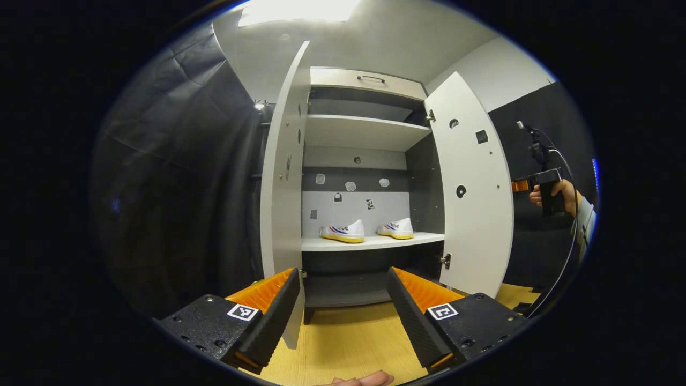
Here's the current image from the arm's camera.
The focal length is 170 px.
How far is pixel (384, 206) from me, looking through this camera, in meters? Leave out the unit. 0.711
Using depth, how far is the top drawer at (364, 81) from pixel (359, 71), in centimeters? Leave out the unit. 8.9
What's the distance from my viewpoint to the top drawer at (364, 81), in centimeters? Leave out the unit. 52.0
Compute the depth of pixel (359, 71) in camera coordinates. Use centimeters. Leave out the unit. 53.2
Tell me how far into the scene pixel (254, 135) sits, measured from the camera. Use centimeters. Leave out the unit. 100.6
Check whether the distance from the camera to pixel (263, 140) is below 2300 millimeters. Yes
